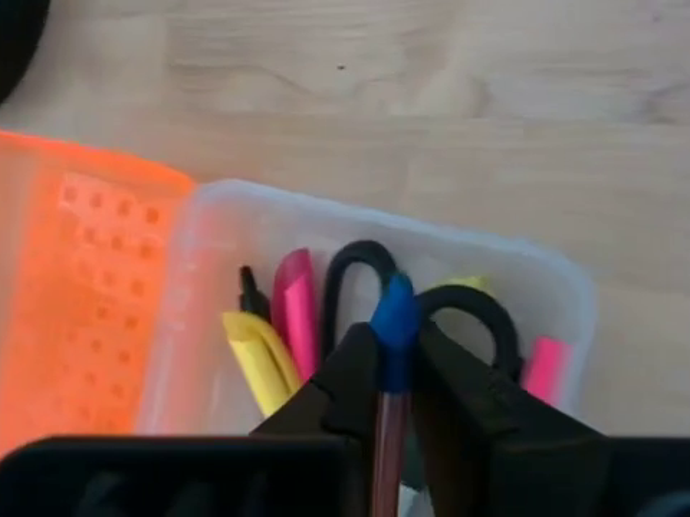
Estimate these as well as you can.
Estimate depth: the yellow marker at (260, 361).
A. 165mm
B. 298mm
A.
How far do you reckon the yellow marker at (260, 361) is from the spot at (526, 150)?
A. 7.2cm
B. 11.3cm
B.
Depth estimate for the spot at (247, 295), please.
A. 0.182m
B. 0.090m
A.
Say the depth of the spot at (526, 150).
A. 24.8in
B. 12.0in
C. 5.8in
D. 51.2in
C.
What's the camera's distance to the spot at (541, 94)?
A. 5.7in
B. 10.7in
A.
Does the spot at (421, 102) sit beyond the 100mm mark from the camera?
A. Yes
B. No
A.
